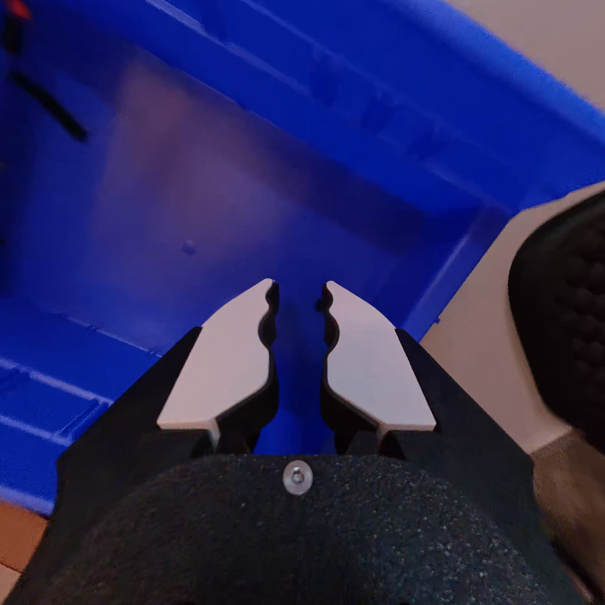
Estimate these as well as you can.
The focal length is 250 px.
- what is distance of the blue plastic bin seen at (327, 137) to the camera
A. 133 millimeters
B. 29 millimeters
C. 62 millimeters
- A
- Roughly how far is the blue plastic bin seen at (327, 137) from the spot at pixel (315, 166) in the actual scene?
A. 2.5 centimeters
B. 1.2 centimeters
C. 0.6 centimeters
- A
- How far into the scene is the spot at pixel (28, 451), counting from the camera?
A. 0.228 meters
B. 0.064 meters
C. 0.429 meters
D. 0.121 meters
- D
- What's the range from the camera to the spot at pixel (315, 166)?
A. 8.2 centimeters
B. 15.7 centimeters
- B
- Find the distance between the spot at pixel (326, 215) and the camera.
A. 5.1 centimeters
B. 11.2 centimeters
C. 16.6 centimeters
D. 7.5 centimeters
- C
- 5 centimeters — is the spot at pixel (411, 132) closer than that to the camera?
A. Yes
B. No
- B
